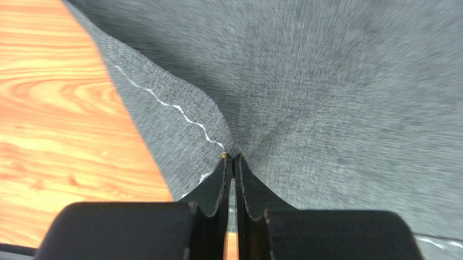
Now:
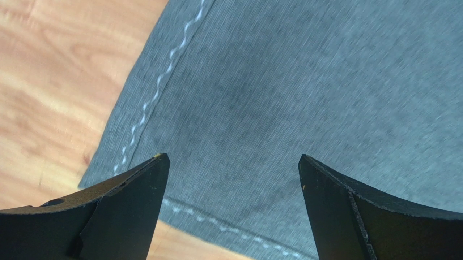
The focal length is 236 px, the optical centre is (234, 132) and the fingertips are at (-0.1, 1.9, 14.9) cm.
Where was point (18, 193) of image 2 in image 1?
[47, 222]
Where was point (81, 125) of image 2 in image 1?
[54, 153]
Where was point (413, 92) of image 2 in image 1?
out of view
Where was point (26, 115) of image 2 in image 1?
[17, 159]
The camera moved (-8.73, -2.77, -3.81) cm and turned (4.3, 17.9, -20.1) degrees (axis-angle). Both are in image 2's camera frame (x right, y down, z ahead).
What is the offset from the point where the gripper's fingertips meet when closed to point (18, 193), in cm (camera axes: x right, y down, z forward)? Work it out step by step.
Same point in image 1: (47, 222)
Lens distortion: small
Corrected for the turn = (47, 222) rotated by (-4.3, -17.9, 20.1) degrees = (-167, 167)
Shift in x = -167 − 18 = -185 px
Pixels from centre = -167 − 234 = -401 px
Depth = (focal length × move right − pixels from centre × move ahead) ÷ shift = (236 × (-8.73) − (-401) × (-3.81)) ÷ (-185) = (-2060.28 − 1527.81) ÷ (-185) = -3588.09 ÷ (-185) = 19.4 cm
Right of the camera ≈ -18.1 cm
Down from the camera ≈ 5.1 cm
Offset = (right, down, depth) − fingertips = (-18.1, 5.1, 19.4) − (-0.1, 1.9, 14.9) = (-18.0, 3.2, 4.5) cm
Between the fingers? no
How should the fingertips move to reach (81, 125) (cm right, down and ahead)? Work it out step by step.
Same point in image 1: (54, 153)
Lens distortion: small
Corrected for the turn = (54, 153) rotated by (-4.3, -17.9, 20.1) degrees = (-102, 78)
Shift in x = -102 − 81 = -183 px
Pixels from centre = -102 − 234 = -336 px
Depth = (focal length × move right − pixels from centre × move ahead) ÷ shift = (236 × (-8.73) − (-336) × (-3.81)) ÷ (-183) = (-2060.28 − 1280.16) ÷ (-183) = -3340.44 ÷ (-183) = 18.3 cm
Right of the camera = (x − centre x) × depth ÷ focal length = (81 − 234) × 18.3 ÷ 236 = -11.9 cm
Down from the camera = (y − centre y) × depth ÷ focal length = (125 − 132) × 18.3 ÷ 236 = -0.5 cm
Offset = (right, down, depth) − fingertips = (-11.9, -0.5, 18.3) − (-0.1, 1.9, 14.9) = (-11.8, -2.4, 3.4) cm
Between the fingers? no
